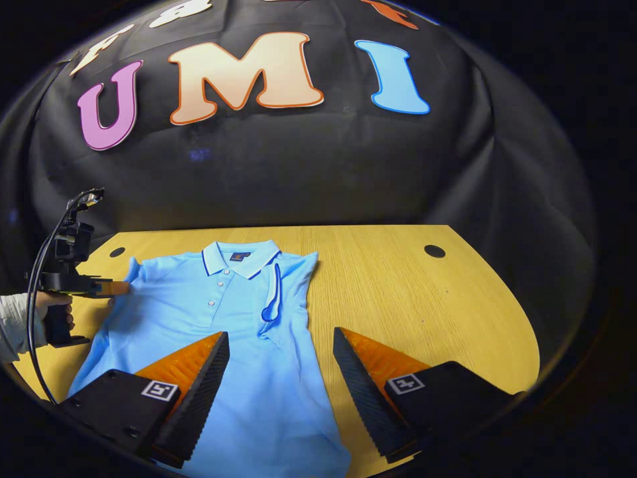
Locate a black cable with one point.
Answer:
[29, 319]

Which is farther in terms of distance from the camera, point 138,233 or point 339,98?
point 138,233

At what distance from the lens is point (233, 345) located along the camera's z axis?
231 millimetres

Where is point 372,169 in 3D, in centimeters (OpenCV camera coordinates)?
(13.9, -19.2, 48.8)

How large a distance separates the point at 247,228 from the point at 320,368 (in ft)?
1.410

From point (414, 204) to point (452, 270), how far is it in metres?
0.256

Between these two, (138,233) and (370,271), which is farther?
(138,233)

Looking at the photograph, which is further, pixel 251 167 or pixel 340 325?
pixel 251 167

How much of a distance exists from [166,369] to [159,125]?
54.5 centimetres

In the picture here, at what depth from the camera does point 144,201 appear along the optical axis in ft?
1.416

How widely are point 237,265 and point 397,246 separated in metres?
0.356

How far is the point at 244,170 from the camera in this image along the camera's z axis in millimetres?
444

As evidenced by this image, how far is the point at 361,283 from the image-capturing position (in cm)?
36.2

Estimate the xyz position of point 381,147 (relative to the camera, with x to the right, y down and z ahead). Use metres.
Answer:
(0.163, -0.248, 0.456)

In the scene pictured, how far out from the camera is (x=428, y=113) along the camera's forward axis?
15.98 inches

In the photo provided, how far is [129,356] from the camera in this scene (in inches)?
6.38

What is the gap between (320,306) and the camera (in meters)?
0.312

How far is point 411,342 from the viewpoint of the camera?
0.807ft
